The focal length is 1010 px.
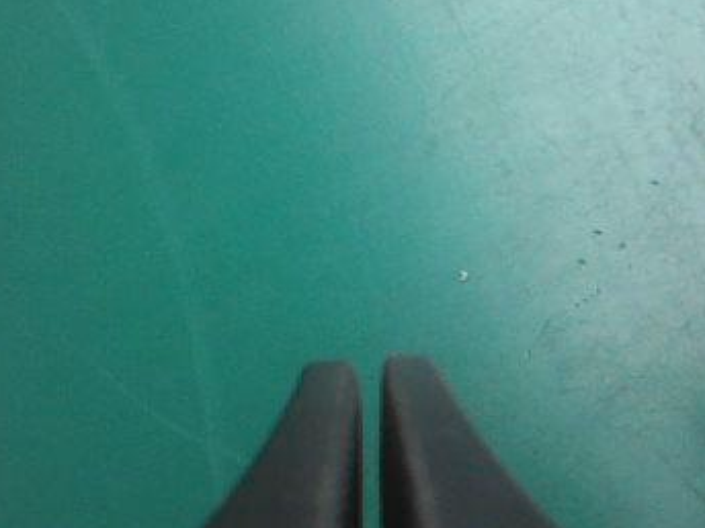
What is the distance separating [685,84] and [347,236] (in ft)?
0.50

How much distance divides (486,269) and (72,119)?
0.21 metres

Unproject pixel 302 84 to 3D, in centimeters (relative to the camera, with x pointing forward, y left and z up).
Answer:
(45.2, 2.3, 8.1)

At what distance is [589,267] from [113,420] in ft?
0.69

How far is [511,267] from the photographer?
0.41m

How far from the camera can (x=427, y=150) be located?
43.1 centimetres

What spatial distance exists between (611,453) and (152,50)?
272mm

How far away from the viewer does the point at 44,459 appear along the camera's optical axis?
0.45 metres

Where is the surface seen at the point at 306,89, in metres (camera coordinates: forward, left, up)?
(0.451, 0.021, 0.079)

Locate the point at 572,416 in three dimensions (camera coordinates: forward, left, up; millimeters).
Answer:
(395, -84, -58)

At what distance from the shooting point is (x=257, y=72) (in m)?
0.46

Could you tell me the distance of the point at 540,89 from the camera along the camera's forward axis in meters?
0.42

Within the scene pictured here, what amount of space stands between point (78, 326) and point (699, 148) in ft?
0.90

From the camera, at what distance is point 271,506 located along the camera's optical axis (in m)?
0.09

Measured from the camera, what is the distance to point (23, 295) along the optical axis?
0.47m

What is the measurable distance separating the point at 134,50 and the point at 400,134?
0.14 m

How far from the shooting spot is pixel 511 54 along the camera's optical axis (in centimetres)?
42.9

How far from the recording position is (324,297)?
43.0 cm
